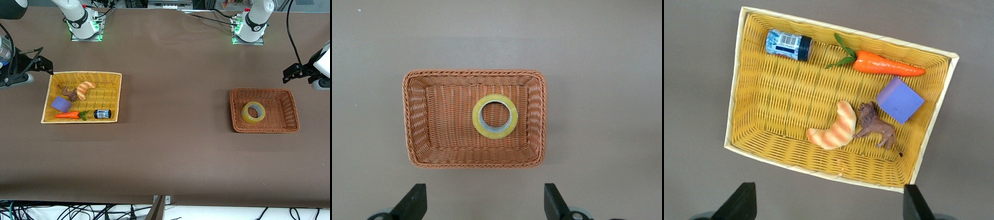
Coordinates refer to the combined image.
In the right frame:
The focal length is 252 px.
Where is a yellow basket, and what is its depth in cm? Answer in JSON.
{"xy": [737, 78], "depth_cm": 46.0}
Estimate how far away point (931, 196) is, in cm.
57.1
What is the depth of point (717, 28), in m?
0.495
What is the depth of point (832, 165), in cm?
51.9
